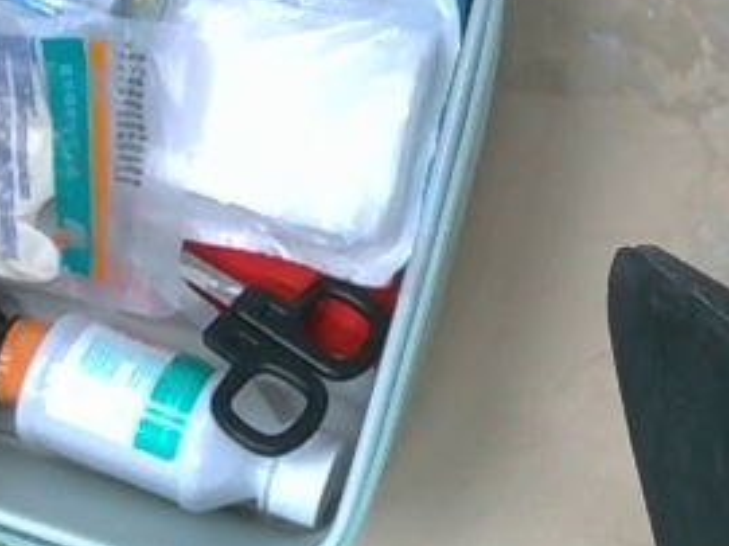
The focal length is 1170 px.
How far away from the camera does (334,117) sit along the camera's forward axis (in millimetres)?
353

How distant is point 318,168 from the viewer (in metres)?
0.355

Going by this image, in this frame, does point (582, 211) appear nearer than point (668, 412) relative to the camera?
No

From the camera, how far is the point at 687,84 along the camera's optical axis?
1.274ft

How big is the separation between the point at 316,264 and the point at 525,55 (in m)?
0.106

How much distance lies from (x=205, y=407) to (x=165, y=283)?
0.138 ft

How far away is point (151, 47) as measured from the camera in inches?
13.93

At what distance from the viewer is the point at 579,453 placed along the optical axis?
0.394 meters

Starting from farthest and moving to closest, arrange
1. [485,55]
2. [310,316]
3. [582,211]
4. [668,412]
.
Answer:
[582,211] > [310,316] > [485,55] > [668,412]

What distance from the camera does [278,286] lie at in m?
0.370

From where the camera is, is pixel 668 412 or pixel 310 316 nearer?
pixel 668 412

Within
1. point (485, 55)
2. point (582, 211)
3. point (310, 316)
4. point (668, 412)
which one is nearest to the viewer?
point (668, 412)

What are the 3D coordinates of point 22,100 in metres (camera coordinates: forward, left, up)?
(0.368, 0.110, 0.055)

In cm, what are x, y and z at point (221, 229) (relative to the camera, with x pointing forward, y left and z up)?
(36.5, 4.5, 1.4)

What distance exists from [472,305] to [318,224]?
72mm

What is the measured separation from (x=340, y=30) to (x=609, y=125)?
0.327 ft

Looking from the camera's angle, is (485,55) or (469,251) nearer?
(485,55)

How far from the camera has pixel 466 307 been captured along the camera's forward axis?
399mm

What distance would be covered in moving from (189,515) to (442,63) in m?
0.158

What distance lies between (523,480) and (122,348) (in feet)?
0.453

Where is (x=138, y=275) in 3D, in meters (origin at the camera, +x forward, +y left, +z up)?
(0.375, 0.073, 0.000)

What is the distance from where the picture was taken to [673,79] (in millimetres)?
389

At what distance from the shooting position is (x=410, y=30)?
0.354 metres
